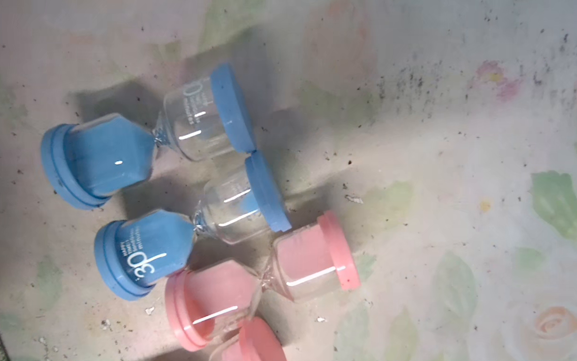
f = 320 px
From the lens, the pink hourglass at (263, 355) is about 17.7 centimetres away.
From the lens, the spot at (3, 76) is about 18.1 centimetres away.
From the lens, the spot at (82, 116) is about 18.6 centimetres away.
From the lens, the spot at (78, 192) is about 15.7 centimetres away.
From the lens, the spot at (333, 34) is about 18.7 centimetres away.
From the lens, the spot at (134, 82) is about 18.5 centimetres away.
